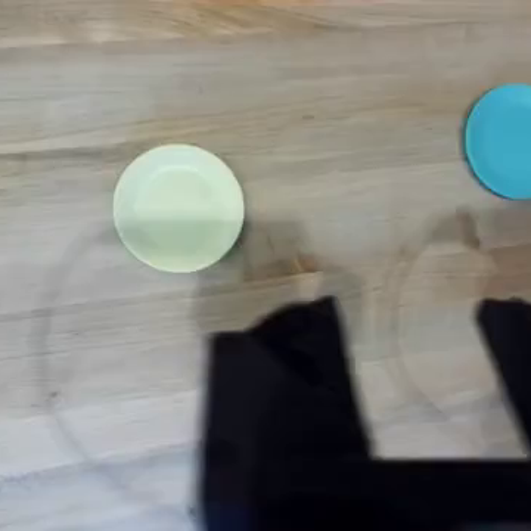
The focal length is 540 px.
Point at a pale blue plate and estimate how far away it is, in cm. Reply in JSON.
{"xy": [518, 134], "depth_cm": 53.9}
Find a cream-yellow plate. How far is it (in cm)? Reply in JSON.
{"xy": [177, 193], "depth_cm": 48.6}
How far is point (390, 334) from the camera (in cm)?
51.9
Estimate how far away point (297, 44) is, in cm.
50.9
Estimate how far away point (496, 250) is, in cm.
53.8
